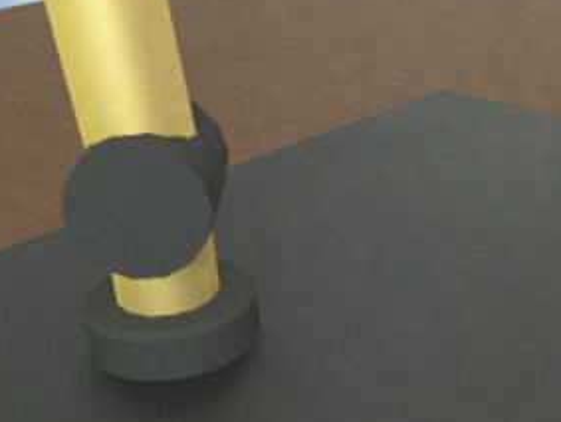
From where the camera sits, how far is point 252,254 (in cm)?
73.8

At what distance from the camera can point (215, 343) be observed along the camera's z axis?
22.94 inches

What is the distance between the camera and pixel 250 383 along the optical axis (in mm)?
578

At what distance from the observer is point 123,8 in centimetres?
52.4

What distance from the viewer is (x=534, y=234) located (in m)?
0.728

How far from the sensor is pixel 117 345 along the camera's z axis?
580 millimetres

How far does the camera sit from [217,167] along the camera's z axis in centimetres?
58.5
